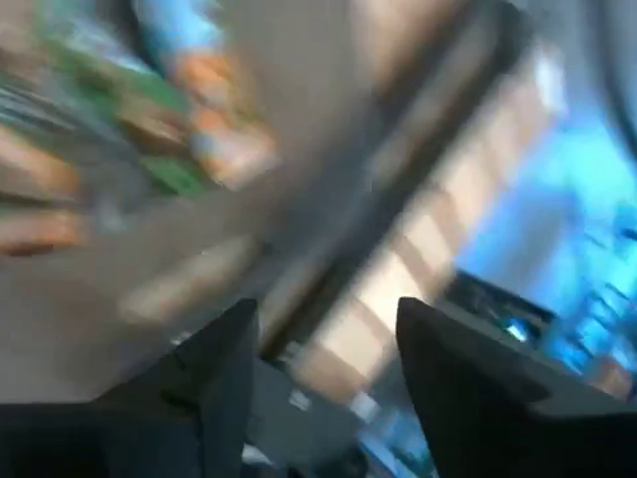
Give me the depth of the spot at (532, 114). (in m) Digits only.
0.405
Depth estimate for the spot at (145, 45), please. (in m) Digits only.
0.151
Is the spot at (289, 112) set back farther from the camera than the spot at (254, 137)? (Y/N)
Y
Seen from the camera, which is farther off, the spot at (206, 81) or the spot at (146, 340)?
spot at (146, 340)
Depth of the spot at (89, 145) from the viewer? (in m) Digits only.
0.160
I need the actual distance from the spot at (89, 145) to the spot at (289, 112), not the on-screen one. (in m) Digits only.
0.103
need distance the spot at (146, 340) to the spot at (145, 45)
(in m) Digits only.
0.141
